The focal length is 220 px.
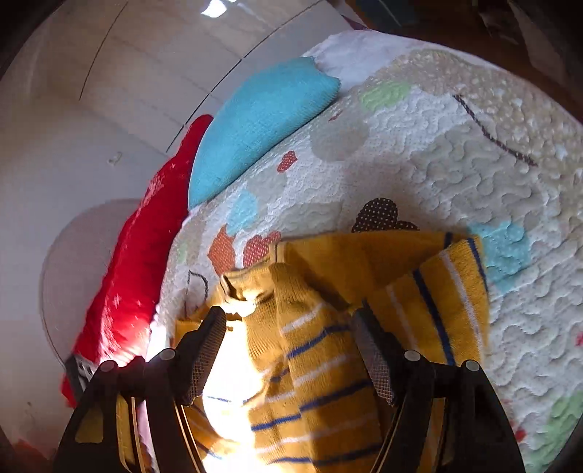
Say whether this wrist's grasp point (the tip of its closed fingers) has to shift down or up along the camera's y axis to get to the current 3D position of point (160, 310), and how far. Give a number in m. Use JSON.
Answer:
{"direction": "down", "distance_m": 0.128}

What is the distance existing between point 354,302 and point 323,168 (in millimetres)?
186

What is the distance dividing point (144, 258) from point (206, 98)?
5.499 ft

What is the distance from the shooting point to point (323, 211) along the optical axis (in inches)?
10.05

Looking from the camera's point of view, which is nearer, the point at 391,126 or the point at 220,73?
the point at 391,126

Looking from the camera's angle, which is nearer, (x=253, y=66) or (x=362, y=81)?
(x=362, y=81)

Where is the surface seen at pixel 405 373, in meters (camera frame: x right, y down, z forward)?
(0.043, 0.045, 0.065)

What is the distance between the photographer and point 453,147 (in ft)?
0.490

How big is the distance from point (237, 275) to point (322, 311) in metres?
0.196

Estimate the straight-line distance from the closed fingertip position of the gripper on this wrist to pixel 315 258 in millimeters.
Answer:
83

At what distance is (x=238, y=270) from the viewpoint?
1.053 feet

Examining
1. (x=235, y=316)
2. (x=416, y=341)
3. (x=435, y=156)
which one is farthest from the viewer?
(x=235, y=316)

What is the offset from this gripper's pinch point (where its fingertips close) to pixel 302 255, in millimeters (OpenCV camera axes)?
(13, -32, 87)

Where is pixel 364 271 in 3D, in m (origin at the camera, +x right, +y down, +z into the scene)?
(0.059, 0.016, 0.165)

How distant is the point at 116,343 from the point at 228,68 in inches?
76.23

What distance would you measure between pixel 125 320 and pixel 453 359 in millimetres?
705

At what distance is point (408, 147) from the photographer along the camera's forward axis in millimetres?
190

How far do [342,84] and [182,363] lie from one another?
498 mm

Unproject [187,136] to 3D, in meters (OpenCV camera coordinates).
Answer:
(-0.487, -0.551, 0.904)

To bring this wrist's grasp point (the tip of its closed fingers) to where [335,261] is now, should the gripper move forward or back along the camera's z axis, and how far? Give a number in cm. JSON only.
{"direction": "forward", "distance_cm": 5.7}

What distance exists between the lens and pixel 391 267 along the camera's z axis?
0.152m

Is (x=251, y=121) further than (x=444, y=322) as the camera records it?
Yes

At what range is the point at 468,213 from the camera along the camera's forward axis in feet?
0.430

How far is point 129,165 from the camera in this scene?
62.25 inches

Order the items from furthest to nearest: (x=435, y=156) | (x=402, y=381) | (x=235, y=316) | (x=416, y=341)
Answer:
(x=235, y=316) → (x=435, y=156) → (x=416, y=341) → (x=402, y=381)

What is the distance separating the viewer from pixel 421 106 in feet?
0.604

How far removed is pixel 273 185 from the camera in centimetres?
35.0
